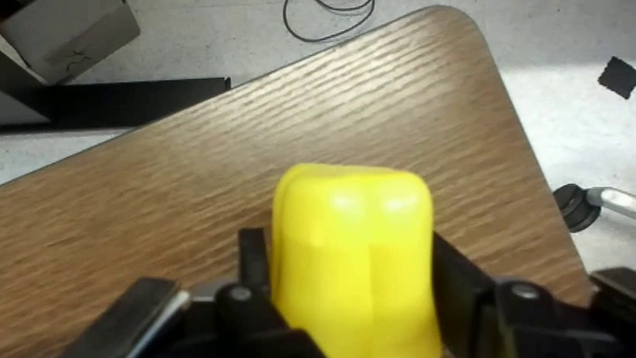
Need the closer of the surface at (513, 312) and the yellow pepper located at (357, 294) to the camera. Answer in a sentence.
The surface at (513, 312) is nearer.

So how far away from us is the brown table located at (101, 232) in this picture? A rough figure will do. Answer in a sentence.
The brown table located at (101, 232) sits about 20 cm away.

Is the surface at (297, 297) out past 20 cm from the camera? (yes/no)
No.

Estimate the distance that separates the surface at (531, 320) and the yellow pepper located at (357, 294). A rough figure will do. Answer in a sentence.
It comes to 5 cm.

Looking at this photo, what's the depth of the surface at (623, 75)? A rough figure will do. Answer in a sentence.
The depth is 101 cm.

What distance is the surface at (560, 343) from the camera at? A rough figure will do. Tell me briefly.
Close to 10 cm.

